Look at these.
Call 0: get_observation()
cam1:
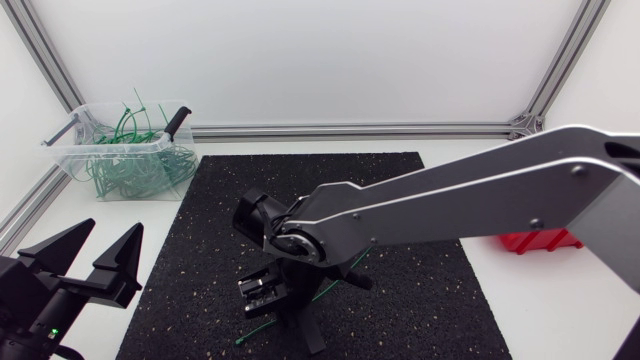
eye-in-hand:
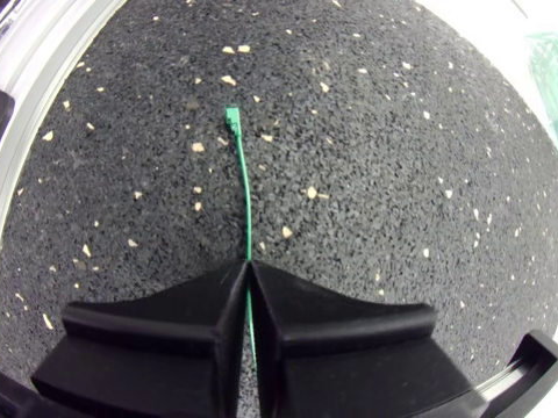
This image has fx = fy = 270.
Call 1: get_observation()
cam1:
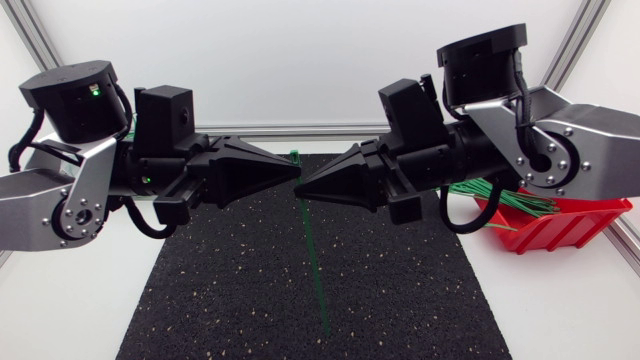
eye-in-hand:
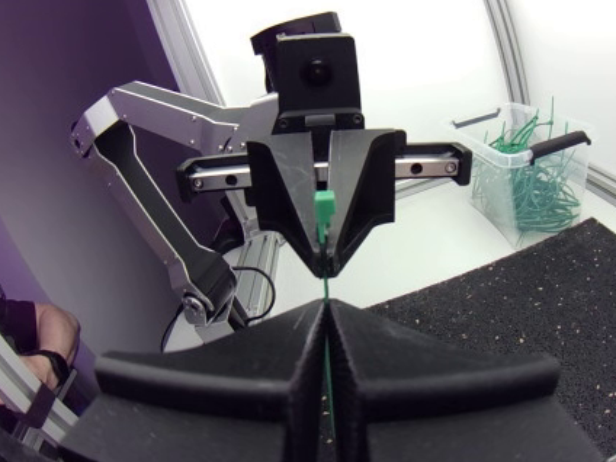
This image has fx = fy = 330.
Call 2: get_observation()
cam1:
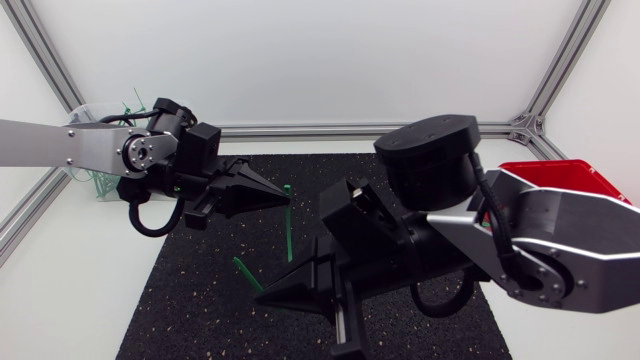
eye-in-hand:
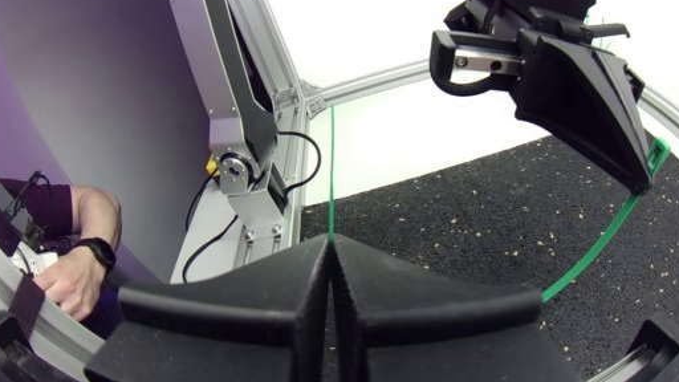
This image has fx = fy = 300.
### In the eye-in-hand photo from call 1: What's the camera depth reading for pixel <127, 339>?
1424mm

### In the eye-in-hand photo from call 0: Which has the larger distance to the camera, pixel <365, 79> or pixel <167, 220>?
pixel <365, 79>

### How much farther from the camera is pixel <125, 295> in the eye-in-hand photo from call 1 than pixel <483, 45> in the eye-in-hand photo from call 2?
1373mm

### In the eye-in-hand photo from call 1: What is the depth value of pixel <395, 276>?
532mm

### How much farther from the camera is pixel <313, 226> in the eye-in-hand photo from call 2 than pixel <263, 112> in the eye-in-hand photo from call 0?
280mm

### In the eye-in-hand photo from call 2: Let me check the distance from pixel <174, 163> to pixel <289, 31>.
1297mm

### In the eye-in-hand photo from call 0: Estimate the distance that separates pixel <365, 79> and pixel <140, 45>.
132mm

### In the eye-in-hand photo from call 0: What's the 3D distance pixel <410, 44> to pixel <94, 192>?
219mm

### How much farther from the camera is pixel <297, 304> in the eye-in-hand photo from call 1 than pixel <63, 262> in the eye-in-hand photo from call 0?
470mm

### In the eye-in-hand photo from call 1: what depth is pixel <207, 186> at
181mm

